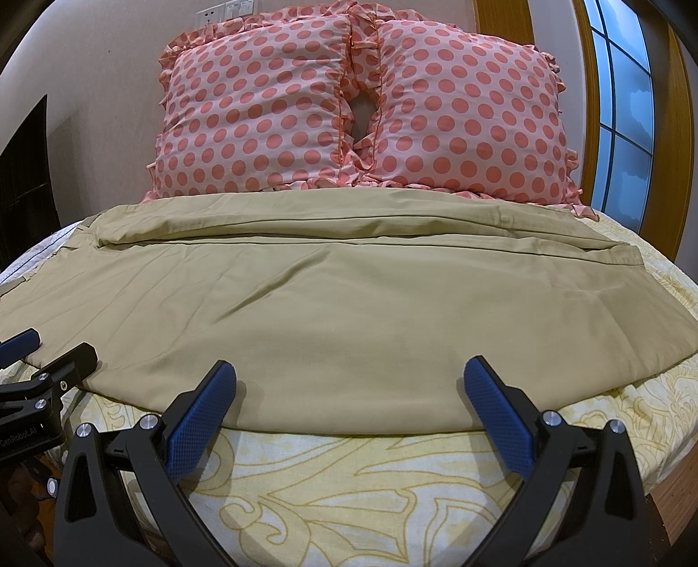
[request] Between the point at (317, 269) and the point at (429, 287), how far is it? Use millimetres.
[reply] 71
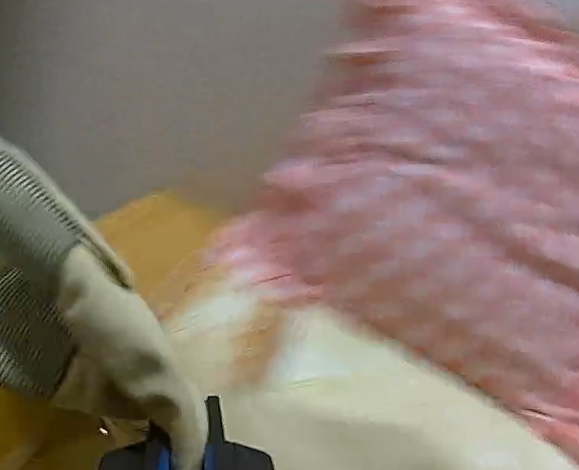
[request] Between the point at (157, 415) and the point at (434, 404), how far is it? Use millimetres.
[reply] 379
